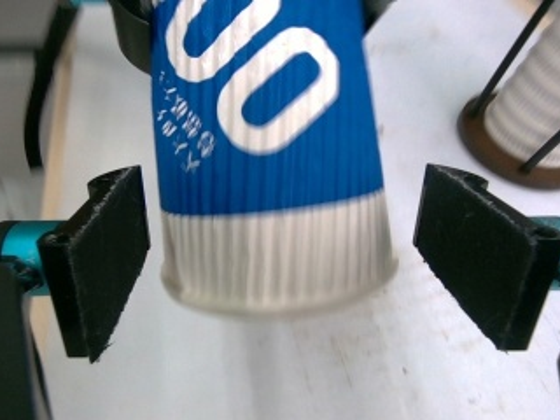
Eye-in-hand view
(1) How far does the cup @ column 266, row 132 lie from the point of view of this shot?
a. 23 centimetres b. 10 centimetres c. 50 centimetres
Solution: b
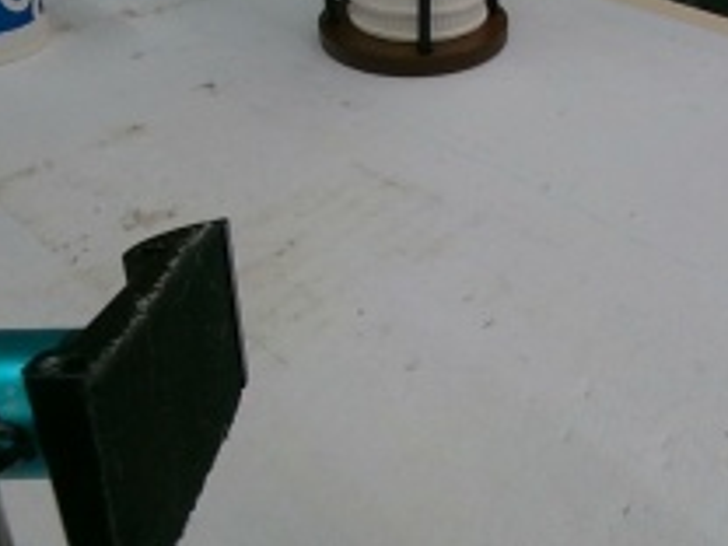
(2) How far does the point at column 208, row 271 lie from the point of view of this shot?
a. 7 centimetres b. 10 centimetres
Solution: b
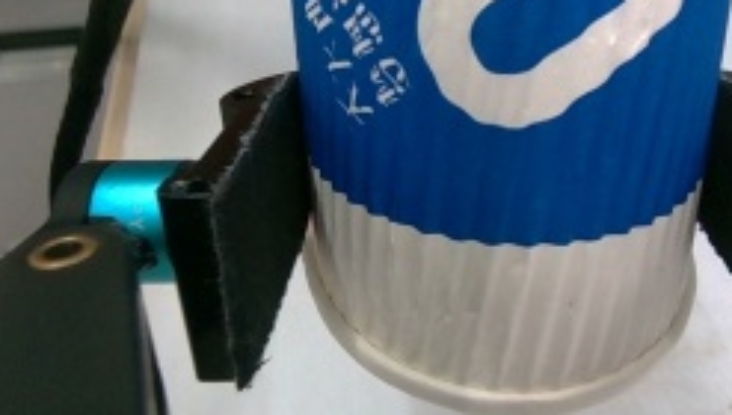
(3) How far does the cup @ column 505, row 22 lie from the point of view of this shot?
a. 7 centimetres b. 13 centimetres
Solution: a
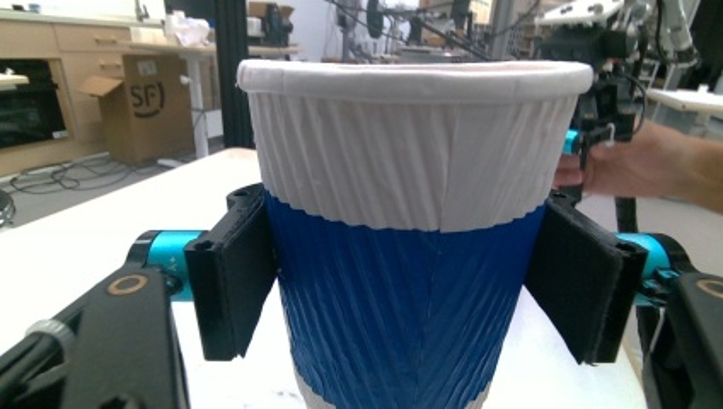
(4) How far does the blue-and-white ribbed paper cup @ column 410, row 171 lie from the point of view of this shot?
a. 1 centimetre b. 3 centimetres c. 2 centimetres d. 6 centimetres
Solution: d
